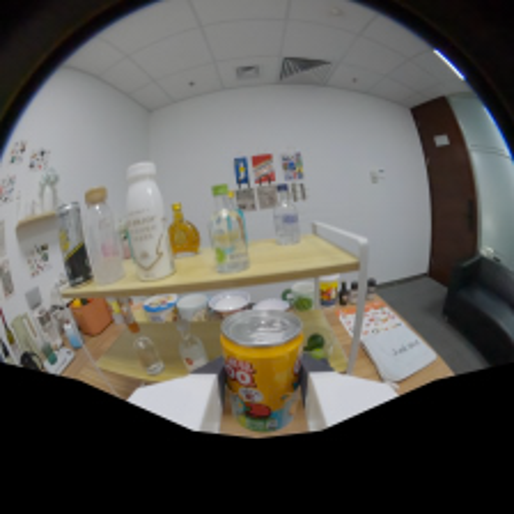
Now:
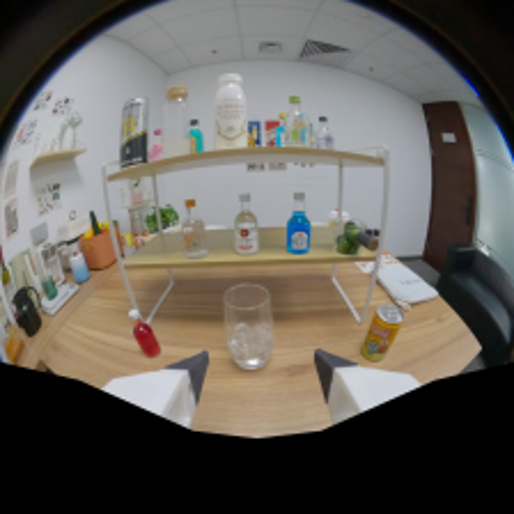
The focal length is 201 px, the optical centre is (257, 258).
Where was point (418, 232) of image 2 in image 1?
[421, 250]
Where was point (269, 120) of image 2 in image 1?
[255, 155]
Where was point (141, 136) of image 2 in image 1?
[77, 251]
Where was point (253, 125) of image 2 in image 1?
[240, 162]
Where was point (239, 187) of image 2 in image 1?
hidden
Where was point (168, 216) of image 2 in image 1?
hidden
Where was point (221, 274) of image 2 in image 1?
hidden
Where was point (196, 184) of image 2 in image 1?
hidden
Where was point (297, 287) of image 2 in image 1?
hidden
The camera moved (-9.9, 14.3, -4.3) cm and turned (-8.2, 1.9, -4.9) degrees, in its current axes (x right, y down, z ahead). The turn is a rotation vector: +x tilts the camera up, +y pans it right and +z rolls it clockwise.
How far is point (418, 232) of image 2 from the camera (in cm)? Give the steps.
Match in image 1: (421, 250)
Lens distortion: too large to triangulate
Estimated depth ≈ 215.3 cm
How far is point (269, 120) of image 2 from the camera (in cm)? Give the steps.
Match in image 1: (255, 155)
Lens distortion: too large to triangulate
Estimated depth ≈ 169.7 cm
